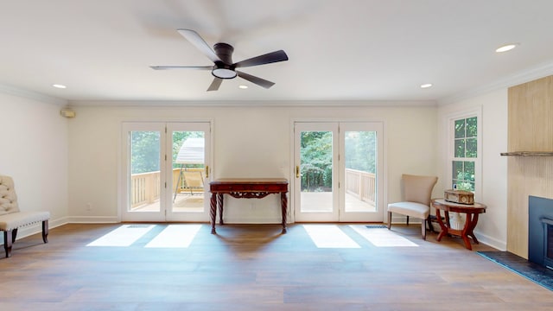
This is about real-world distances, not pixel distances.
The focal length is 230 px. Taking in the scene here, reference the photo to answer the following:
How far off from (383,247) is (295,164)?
190 centimetres

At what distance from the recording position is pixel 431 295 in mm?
2131

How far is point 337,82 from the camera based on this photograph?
311 cm

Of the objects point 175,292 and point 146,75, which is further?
point 146,75

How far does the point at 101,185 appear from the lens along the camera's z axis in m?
4.26

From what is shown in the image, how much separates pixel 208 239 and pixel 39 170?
9.95ft

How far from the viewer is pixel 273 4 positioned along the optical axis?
1495mm

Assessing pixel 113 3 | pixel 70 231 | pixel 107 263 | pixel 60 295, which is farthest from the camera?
pixel 70 231

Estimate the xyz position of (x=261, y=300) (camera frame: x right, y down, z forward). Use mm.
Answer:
(-134, 1279, 2055)

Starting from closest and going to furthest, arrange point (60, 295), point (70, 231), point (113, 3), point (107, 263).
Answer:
point (113, 3) < point (60, 295) < point (107, 263) < point (70, 231)

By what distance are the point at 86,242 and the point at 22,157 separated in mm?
1698

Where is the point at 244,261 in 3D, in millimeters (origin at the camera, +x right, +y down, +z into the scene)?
(-375, 1257, 2762)

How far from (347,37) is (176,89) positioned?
2.59m

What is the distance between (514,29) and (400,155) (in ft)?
8.82

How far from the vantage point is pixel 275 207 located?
427cm

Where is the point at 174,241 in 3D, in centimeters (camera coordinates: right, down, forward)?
(-148, 124, 336)

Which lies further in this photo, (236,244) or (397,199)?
(397,199)

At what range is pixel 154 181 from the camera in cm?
430

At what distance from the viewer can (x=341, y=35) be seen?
189cm

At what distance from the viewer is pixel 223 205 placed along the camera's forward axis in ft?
13.9

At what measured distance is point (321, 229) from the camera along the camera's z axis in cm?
391

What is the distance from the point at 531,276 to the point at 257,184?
330 centimetres

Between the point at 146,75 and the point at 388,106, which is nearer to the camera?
the point at 146,75
